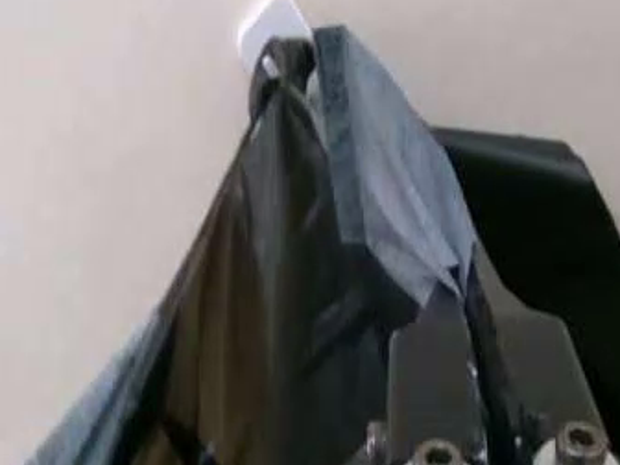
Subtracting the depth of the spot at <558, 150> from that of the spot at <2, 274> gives 16.4 cm.
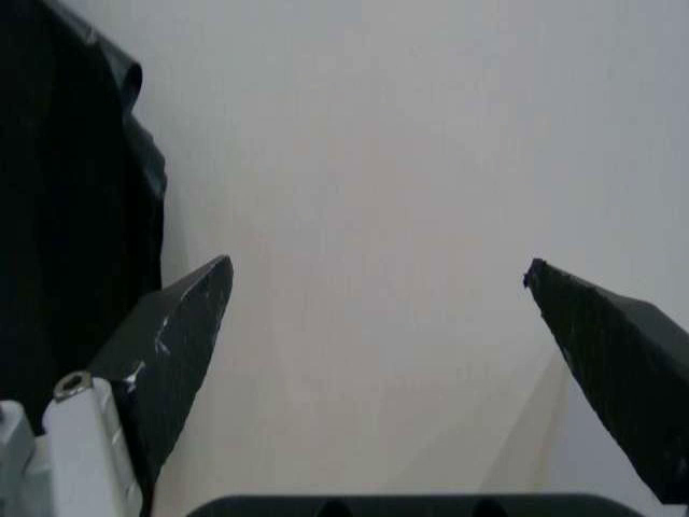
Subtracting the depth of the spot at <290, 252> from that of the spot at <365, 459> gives 5.8 cm.
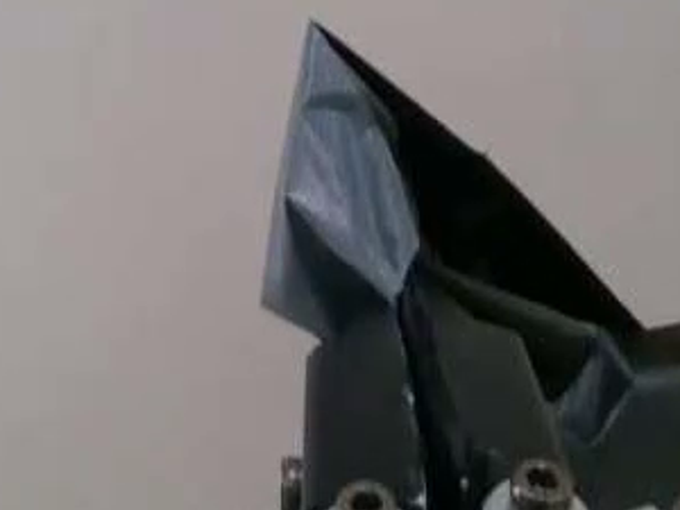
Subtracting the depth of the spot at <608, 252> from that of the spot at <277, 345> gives 8.0 cm.
